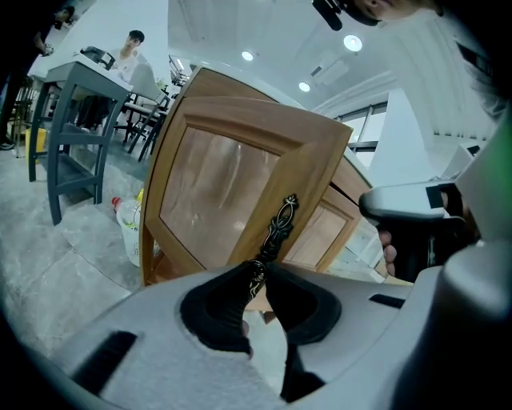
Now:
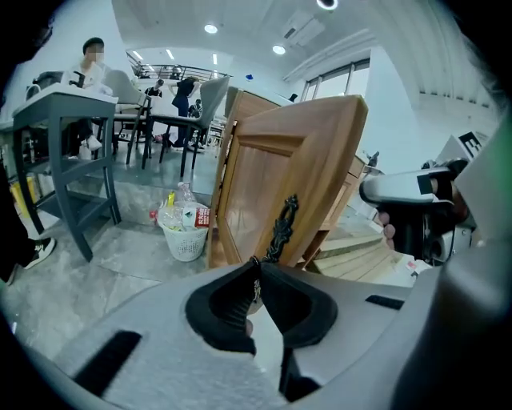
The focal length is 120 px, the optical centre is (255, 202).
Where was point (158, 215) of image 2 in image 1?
[120, 206]
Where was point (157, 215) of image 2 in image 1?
[118, 204]
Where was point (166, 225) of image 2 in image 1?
[123, 218]
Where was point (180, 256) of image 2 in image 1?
[132, 258]
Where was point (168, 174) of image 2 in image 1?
hidden
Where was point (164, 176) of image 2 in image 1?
hidden
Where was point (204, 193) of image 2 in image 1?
hidden
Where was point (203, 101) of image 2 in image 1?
hidden
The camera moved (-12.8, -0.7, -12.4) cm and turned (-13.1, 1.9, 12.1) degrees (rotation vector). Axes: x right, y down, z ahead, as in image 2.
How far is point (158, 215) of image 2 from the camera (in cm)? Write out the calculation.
In image 1: (120, 206)
Lens distortion: too large to triangulate
Estimated depth ≈ 43.2 cm
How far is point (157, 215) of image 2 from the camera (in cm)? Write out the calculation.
In image 1: (118, 204)
Lens distortion: too large to triangulate
Estimated depth ≈ 43.0 cm
